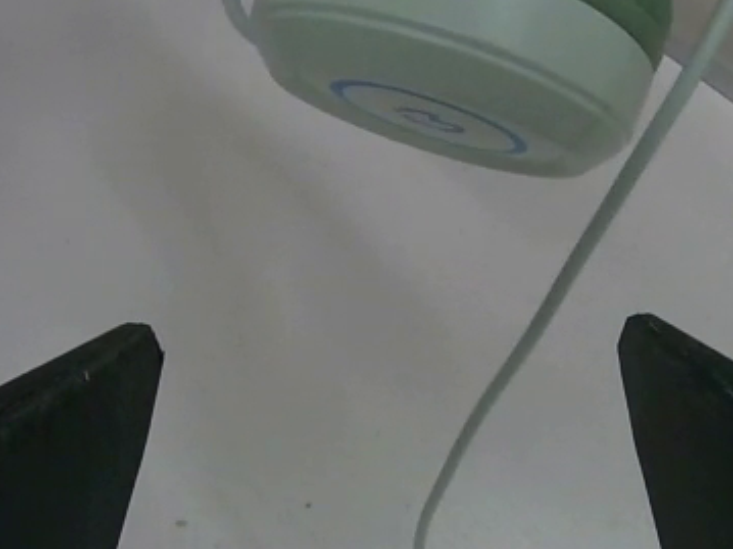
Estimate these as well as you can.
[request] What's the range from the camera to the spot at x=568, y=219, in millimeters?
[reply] 550
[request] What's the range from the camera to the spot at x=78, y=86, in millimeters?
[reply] 612
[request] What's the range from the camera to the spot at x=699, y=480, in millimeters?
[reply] 109
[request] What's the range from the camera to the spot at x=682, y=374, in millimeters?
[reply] 115
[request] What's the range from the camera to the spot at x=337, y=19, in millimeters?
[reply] 171
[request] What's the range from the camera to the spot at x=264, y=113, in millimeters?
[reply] 598
